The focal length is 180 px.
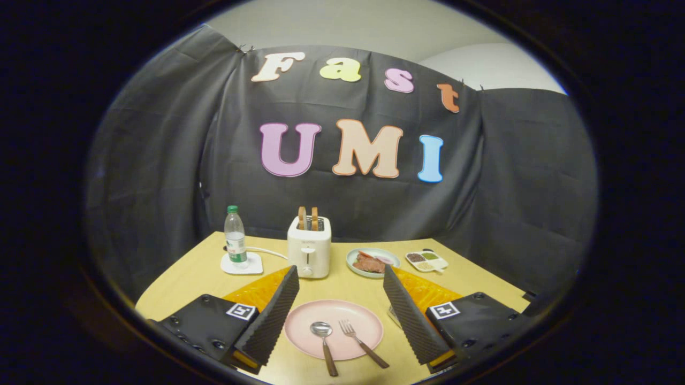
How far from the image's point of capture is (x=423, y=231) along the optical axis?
93.0 cm

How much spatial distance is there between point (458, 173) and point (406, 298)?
105.1 centimetres

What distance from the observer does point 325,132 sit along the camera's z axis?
783 mm

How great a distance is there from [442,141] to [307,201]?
86.0cm

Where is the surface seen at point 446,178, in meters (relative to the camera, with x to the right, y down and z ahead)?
(0.590, -0.142, 0.905)

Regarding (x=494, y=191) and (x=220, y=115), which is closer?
(x=220, y=115)

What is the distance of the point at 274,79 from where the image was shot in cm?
67.9

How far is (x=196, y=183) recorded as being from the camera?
27.86 inches

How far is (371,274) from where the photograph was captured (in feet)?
1.637

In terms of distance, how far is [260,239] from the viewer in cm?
67.5

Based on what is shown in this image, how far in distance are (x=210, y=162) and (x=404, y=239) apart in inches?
47.13

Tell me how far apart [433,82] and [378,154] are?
0.767 metres

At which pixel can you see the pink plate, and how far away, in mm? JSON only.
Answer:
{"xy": [342, 321], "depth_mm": 302}

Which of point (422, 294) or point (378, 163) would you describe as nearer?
point (422, 294)

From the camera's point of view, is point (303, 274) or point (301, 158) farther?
point (301, 158)

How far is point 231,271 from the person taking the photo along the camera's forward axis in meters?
0.400

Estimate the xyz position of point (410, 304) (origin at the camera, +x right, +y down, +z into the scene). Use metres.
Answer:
(0.037, 0.068, 0.077)

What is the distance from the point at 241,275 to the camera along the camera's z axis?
0.408 metres
